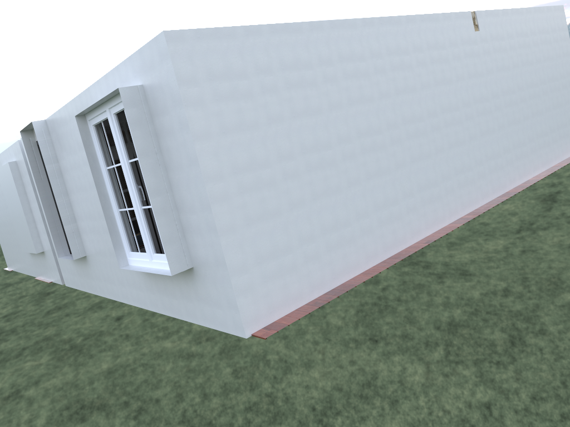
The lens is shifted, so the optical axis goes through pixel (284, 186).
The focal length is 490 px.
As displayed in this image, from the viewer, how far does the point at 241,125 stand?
496cm

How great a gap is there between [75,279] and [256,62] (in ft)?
20.1

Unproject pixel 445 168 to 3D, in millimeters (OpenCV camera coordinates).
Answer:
(2319, -249, 7116)

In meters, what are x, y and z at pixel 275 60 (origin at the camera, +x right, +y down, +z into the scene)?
(-0.10, -1.35, 5.30)

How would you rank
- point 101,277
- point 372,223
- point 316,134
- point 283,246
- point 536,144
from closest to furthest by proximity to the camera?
point 283,246, point 316,134, point 372,223, point 101,277, point 536,144

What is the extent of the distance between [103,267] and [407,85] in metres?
5.27

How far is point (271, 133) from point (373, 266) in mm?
2113

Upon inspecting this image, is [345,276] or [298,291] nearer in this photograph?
[298,291]

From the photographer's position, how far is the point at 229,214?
4.78m

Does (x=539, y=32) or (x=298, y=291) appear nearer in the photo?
(x=298, y=291)

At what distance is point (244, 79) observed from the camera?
198 inches

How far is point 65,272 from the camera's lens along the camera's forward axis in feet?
31.3

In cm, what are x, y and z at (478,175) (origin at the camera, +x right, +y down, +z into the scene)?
(301, -16, 766)

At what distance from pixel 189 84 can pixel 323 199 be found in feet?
6.50

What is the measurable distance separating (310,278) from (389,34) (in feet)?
11.2

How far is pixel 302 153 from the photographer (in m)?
5.43

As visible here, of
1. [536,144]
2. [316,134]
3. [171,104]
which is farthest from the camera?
[536,144]

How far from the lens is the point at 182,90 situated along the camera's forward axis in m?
4.57

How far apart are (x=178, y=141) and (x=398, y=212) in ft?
10.0

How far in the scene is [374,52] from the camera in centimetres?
633

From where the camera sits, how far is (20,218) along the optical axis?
1063 centimetres

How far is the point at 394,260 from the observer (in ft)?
19.8

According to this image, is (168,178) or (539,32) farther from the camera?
(539,32)
